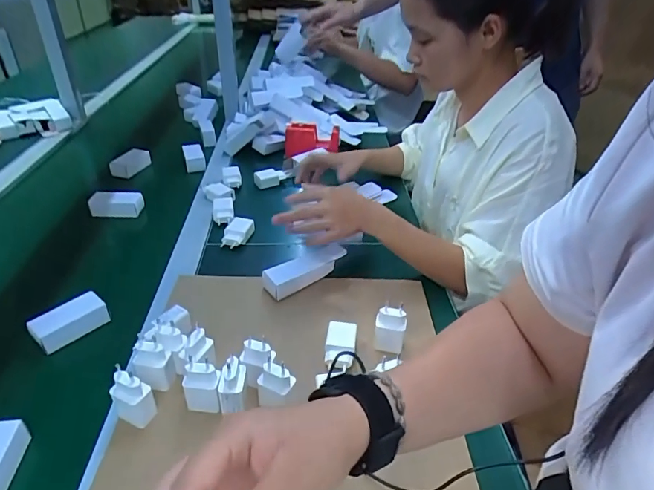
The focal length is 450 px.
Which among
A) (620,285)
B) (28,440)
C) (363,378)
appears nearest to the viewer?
(620,285)

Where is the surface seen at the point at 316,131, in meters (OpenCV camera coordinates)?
(-0.027, -0.284, 1.112)

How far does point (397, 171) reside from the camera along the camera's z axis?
1006 millimetres

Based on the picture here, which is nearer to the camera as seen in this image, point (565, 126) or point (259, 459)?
point (259, 459)

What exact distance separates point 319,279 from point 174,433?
30.0cm

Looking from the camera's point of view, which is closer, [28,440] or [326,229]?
[28,440]

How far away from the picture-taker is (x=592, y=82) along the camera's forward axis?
1506 millimetres

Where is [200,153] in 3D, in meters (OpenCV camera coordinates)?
(-0.303, -0.220, 1.070)

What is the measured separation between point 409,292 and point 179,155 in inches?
29.01

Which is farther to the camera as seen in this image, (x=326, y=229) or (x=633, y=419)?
(x=326, y=229)

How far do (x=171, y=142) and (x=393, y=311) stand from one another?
79.8 centimetres

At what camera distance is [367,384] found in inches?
11.11

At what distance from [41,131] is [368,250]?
1.03m

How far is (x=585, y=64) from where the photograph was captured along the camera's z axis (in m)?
1.46

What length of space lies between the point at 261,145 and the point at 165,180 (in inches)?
11.02

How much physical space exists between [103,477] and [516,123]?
69.1cm

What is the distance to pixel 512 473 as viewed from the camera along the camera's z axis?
1.316 feet

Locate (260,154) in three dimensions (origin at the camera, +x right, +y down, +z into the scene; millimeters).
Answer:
(-165, -224, 1109)

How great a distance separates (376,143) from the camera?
1338mm

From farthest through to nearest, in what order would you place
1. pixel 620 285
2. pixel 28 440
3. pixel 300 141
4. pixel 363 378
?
pixel 300 141 → pixel 28 440 → pixel 363 378 → pixel 620 285

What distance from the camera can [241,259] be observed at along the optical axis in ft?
2.54

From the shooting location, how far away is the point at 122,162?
1.07 m

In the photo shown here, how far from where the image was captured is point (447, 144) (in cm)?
80.2
